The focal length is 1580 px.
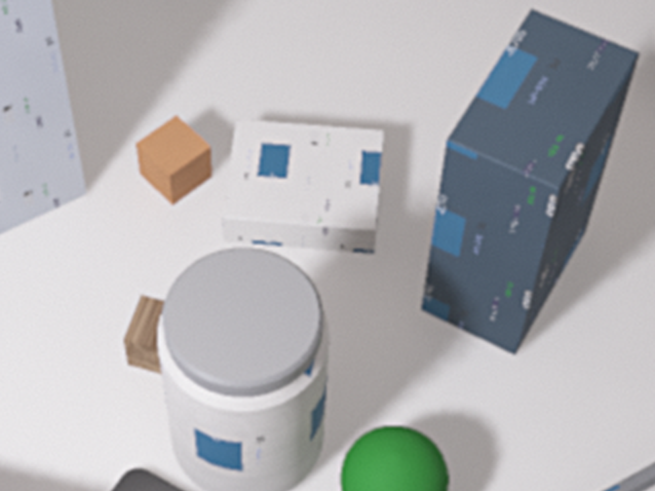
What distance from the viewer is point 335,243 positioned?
92.8cm

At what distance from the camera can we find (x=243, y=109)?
99.1cm

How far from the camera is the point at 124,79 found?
1.002m

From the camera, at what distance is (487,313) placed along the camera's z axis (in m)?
0.881

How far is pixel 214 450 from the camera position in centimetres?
79.4

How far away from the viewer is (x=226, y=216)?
0.915 meters

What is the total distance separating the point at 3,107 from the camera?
847 mm
